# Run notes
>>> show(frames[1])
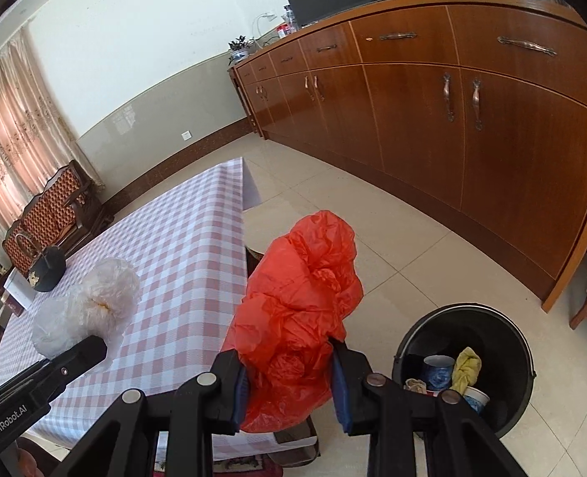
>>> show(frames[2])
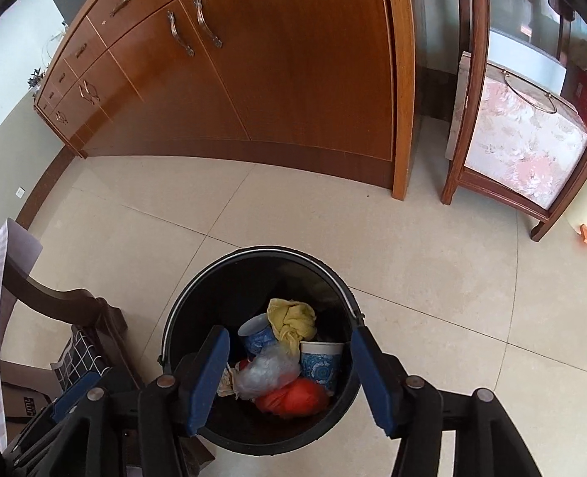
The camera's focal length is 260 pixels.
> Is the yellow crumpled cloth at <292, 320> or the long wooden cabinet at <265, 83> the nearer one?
Between the yellow crumpled cloth at <292, 320> and the long wooden cabinet at <265, 83>, the lens is nearest to the yellow crumpled cloth.
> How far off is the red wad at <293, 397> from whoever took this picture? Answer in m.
In camera coordinates, the red wad at <293, 397> has a depth of 0.289m.
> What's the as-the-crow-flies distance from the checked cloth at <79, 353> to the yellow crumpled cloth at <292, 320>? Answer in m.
The estimated distance from the yellow crumpled cloth at <292, 320> to the checked cloth at <79, 353> is 0.580m.
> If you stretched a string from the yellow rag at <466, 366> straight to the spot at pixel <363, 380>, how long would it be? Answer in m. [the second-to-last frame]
From the yellow rag at <466, 366> to the spot at pixel <363, 380> it is 0.462m.
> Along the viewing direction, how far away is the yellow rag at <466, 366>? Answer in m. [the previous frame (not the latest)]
The yellow rag at <466, 366> lies at roughly 0.358m from the camera.
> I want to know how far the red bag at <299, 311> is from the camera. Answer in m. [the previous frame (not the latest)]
The picture puts the red bag at <299, 311> at a depth of 0.091m.
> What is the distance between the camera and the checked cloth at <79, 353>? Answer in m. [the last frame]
The picture puts the checked cloth at <79, 353> at a depth of 0.433m.
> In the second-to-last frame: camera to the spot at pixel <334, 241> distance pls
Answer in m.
The spot at pixel <334, 241> is at a depth of 0.107m.
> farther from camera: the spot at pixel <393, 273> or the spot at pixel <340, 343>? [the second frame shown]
Out of the spot at pixel <393, 273> and the spot at pixel <340, 343>, the one further from the camera is the spot at pixel <393, 273>.
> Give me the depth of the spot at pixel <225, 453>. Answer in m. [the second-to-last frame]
Measured from the camera, the spot at pixel <225, 453> is 0.137m away.
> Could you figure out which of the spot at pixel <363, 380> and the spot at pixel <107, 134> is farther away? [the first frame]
Of the spot at pixel <363, 380> and the spot at pixel <107, 134>, the one with the larger depth is the spot at pixel <107, 134>.
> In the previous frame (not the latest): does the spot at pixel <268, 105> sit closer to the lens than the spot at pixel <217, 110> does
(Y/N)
Y.
